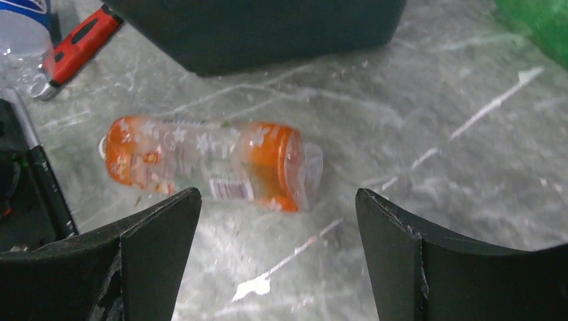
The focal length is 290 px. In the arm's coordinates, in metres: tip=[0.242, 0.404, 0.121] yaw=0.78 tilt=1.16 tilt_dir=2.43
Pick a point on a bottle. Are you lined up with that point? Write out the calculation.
Bottle: at (247, 160)
Spot straight below the gripper: (307, 214)
Gap right in the picture ≈ -0.033 m
Gap up in the picture ≈ 0.032 m
Picture right, in the arm's axes = (cos(yaw), sin(yaw)) = (cos(0.78), sin(0.78)) = (0.711, 0.703)
Picture up, in the arm's axes = (-sin(yaw), cos(yaw)) = (-0.703, 0.711)
Move = gap right × picture right + gap up × picture up = -0.033 × (0.711, 0.703) + 0.032 × (-0.703, 0.711) = (-0.046, 0.000) m
Goal = tip + move = (0.242, 0.404) + (-0.046, 0.000) = (0.196, 0.404) m
Length of the move = √((-0.046)² + 0.000²) = 0.046 m
Lined up (within 0.02 m)? 0.046 ≥ 0.02, so no
